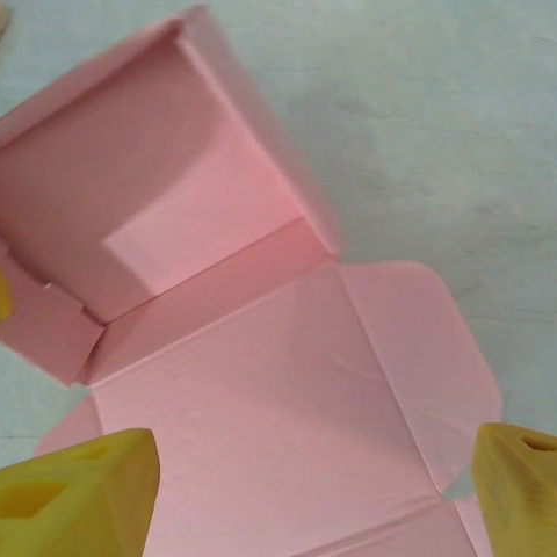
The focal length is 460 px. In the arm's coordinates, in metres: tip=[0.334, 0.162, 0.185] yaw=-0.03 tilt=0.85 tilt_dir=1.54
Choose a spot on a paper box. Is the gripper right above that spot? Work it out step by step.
Paper box: pixel (313, 391)
Spot straight below the gripper: (313, 463)
Error right in the picture ≈ 0.000 m
Error up in the picture ≈ 0.026 m
Picture right, in the arm's axes = (cos(yaw), sin(yaw)) = (cos(-0.03), sin(-0.03)) = (1.000, -0.030)
Picture up, in the arm's axes = (-sin(yaw), cos(yaw)) = (0.030, 1.000)
Move = error right × picture right + error up × picture up = 0.000 × (1.000, -0.030) + 0.026 × (0.030, 1.000) = (0.001, 0.026) m
Goal = tip + move = (0.334, 0.162) + (0.001, 0.026) = (0.335, 0.188) m
Distance to move = √(0.001² + 0.026²) = 0.026 m
Lined up (within 0.02 m)? 0.026 ≥ 0.02, so no
